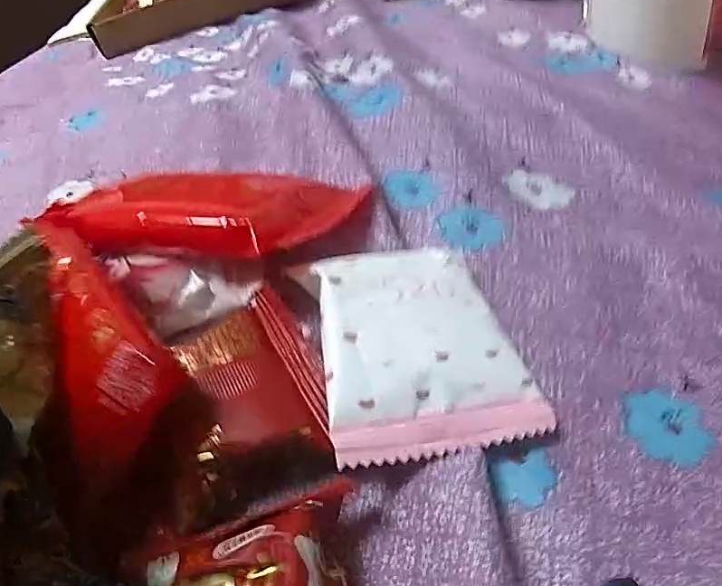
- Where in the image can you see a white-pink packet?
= (413, 351)
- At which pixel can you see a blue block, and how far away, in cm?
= Not in frame.
